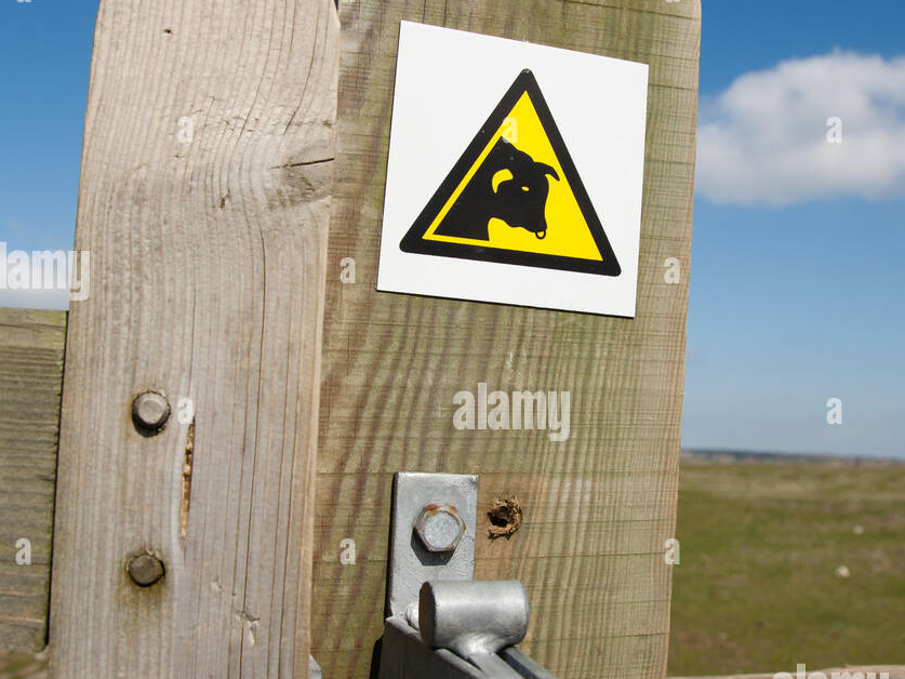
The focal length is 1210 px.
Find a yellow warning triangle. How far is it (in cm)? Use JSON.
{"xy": [516, 196], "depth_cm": 50.8}
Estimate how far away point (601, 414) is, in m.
0.529
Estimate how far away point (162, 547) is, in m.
0.412
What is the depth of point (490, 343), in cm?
50.9
